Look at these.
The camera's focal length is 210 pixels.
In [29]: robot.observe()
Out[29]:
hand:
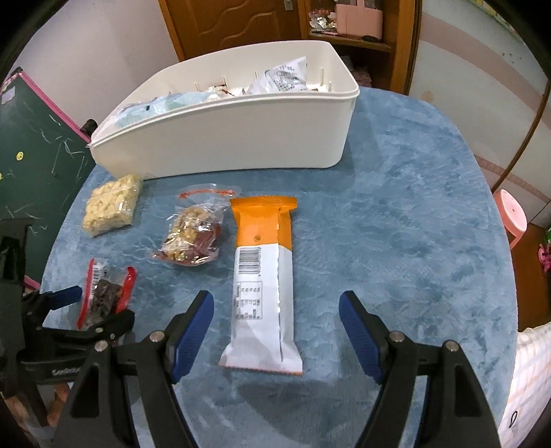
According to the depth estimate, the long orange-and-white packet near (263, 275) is 5.2 inches from the camera.
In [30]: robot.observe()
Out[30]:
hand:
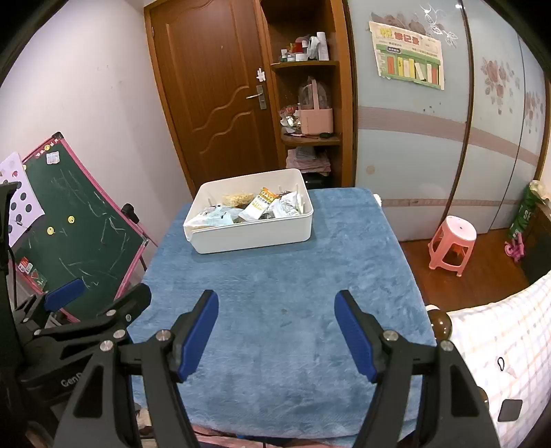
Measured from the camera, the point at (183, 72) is 43.7 inches away.
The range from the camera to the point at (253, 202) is 21.6 inches.
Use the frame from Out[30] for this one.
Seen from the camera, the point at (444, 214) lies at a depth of 44.3 inches.
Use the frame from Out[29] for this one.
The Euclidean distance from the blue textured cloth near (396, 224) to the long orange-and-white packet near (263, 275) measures 4.7 inches.
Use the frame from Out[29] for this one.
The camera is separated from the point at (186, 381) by 4.8 inches.
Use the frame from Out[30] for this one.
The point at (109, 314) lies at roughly 3.4 inches from the camera.
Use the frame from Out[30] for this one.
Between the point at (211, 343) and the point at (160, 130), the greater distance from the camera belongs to the point at (160, 130).
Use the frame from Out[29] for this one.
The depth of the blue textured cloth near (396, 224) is 6.3 inches.
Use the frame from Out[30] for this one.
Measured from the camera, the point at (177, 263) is 20.1 inches away.
